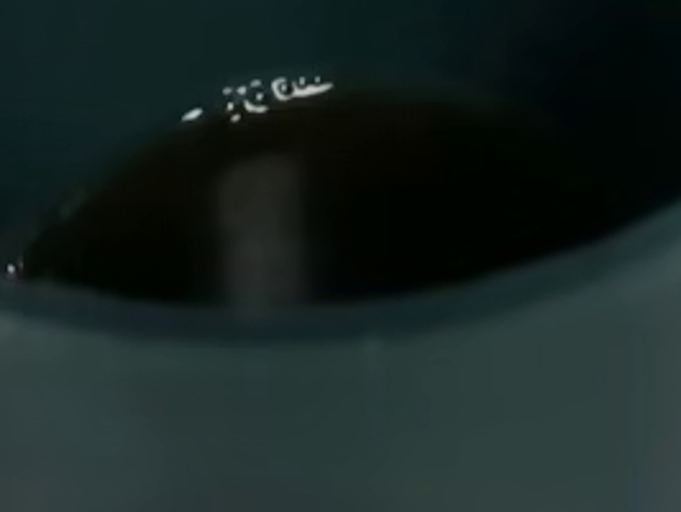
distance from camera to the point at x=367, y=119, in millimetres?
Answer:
roughly 160 millimetres
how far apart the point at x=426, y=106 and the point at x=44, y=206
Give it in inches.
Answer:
roughly 1.6 inches
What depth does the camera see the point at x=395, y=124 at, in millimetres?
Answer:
roughly 159 millimetres
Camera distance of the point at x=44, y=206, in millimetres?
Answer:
roughly 154 millimetres
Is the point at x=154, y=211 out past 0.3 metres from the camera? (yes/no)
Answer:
no
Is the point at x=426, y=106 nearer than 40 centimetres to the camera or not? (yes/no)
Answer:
yes
